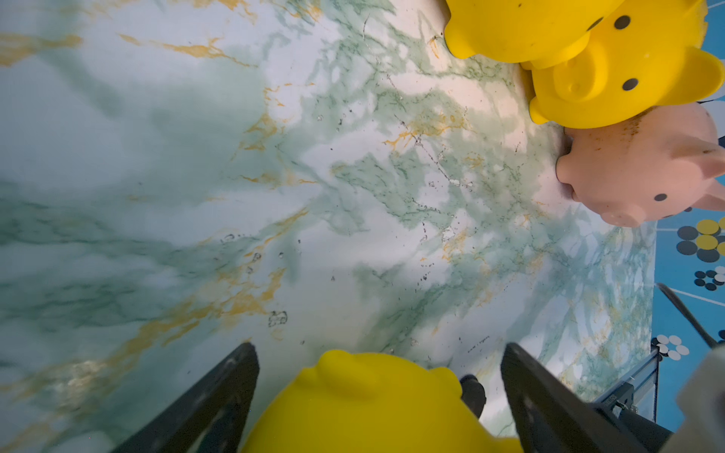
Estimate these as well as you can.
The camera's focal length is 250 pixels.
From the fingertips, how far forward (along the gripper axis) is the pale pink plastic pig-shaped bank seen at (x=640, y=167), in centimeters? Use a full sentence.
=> Only counting the approach direction, the pale pink plastic pig-shaped bank seen at (x=640, y=167) is forward of the fingertip plane by 14.4 cm.
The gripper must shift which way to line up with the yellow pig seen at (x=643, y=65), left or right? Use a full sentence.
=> Aligning the TCP with the yellow pig seen at (x=643, y=65) requires a shift to the right.
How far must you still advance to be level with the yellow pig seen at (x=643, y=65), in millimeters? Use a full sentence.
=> The gripper's remaining advance to be level with the yellow pig seen at (x=643, y=65) is 124 mm.
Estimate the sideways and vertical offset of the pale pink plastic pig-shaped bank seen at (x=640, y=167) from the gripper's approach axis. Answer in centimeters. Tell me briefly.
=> Move 22.4 cm to the right and 2.4 cm up.
